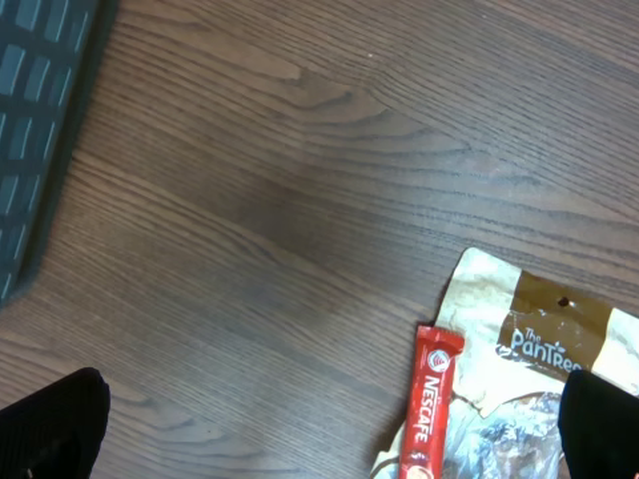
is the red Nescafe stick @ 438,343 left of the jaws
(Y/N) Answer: N
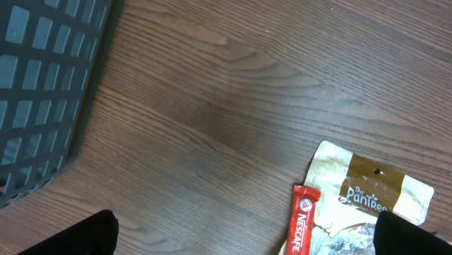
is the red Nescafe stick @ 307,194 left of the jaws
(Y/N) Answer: N
